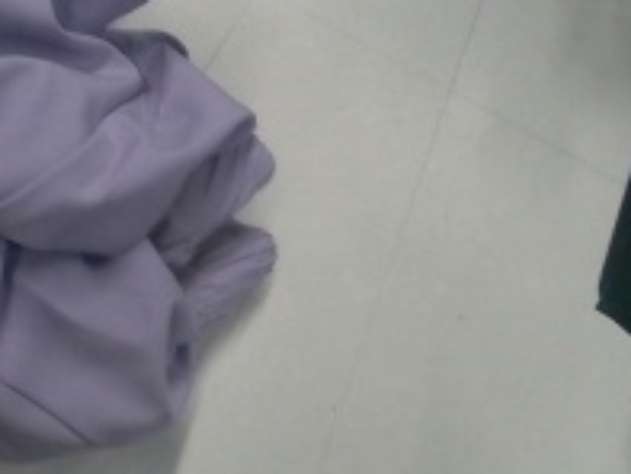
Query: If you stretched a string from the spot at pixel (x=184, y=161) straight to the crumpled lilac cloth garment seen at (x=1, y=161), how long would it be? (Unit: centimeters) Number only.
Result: 4
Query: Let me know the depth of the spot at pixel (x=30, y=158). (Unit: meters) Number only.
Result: 0.13
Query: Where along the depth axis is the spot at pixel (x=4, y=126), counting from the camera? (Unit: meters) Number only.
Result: 0.13
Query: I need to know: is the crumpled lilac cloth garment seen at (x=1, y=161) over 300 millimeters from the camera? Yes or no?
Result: No.
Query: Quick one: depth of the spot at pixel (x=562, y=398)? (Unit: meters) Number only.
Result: 0.25
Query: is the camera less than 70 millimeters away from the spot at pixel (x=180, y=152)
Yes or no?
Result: No.
